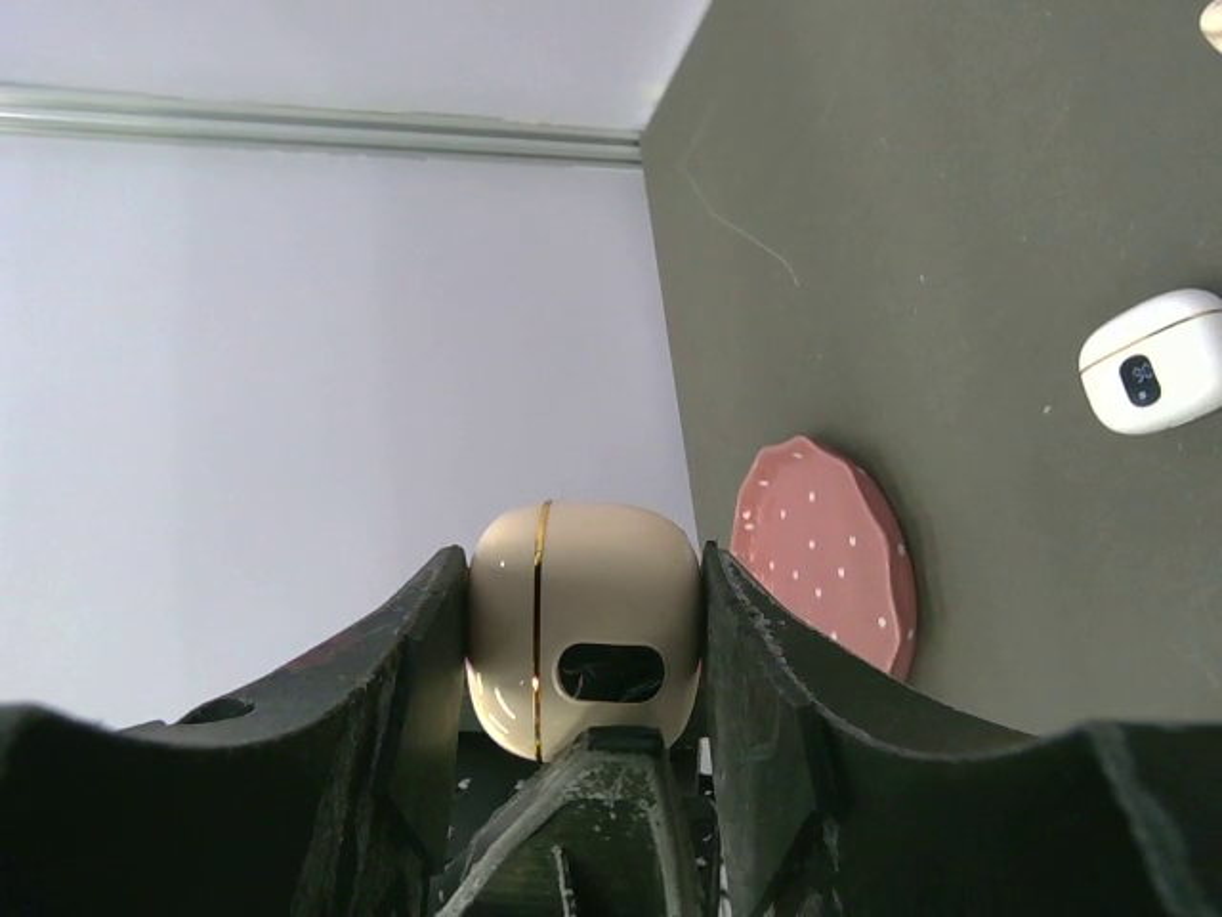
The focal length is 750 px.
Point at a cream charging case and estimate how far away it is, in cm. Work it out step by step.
Pixel: (1152, 363)
Edge pixels: (1140, 306), (1179, 424)
Apparent size = √((1179 − 1140)² + (424 − 306)²) = 124 px
Physical size ≈ 4.4 cm
Depth = focal length × physical size / apparent size = 750 × 4.4 / 124 = 26.6 cm
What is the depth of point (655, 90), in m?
0.756
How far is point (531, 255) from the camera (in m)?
0.787
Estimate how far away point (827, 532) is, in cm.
48.5
